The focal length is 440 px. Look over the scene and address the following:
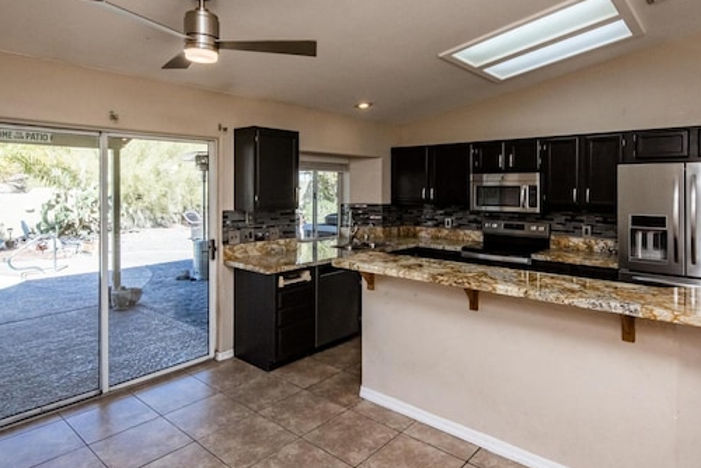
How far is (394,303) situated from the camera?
311 cm

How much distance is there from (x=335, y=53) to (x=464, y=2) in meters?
1.07

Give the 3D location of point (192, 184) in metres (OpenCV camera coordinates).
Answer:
(-1.44, -0.45, 3.97)

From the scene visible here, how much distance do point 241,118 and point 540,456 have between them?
11.7ft

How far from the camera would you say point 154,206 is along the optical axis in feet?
12.3

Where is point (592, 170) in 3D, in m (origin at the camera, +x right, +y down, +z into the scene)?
(2.33, -0.62, 4.19)

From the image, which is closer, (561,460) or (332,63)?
(561,460)

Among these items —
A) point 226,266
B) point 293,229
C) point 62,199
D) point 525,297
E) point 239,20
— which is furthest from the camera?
point 293,229

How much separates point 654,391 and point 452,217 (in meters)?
3.70

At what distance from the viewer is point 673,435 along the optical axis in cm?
207

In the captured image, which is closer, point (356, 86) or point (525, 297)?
point (525, 297)

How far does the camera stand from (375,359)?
327 centimetres

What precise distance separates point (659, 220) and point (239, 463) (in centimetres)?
362

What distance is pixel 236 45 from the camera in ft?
6.67

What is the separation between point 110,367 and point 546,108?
489 centimetres

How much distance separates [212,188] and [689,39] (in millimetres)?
4496

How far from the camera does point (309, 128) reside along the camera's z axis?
4813 mm

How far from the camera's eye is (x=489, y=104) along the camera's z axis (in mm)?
5135

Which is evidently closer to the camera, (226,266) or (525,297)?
(525,297)

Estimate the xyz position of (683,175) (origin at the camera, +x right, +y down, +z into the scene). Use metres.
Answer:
(2.62, -0.46, 3.42)

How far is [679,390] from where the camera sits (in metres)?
2.05

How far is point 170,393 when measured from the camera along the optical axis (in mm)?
3479

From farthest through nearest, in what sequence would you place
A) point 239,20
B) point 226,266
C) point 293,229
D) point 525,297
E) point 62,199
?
1. point 293,229
2. point 226,266
3. point 62,199
4. point 239,20
5. point 525,297
